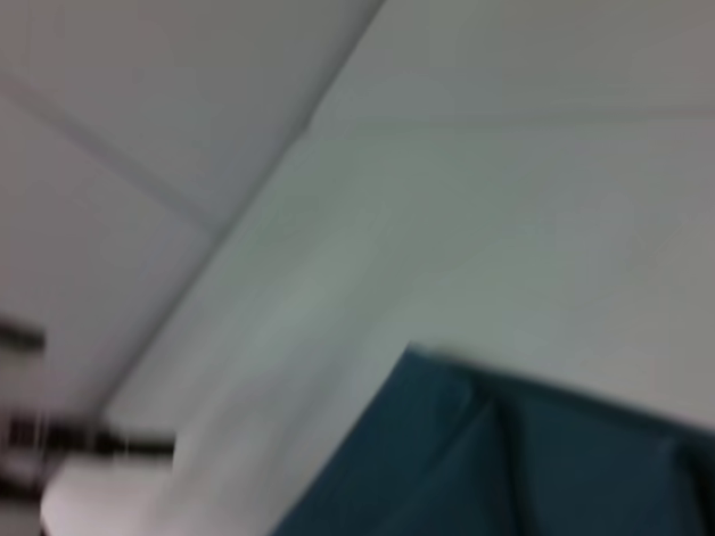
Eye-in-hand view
point [594, 388] camera range (cm): 40.2
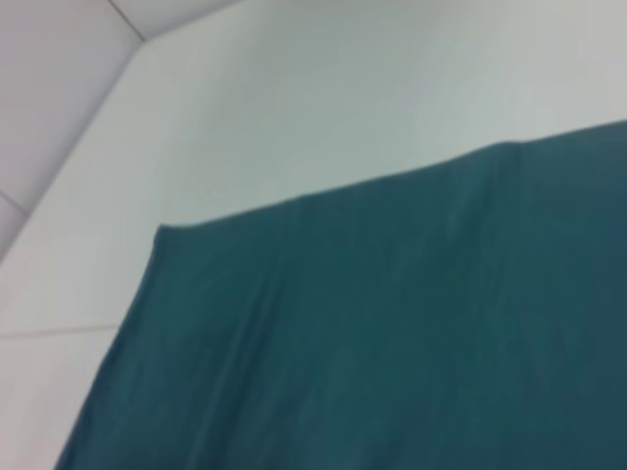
point [393, 445] camera range (cm): 38.9
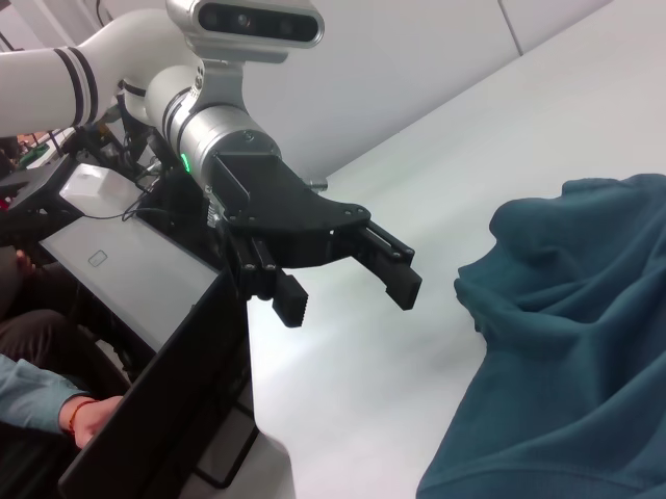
point [584, 309] camera range (cm): 37.2
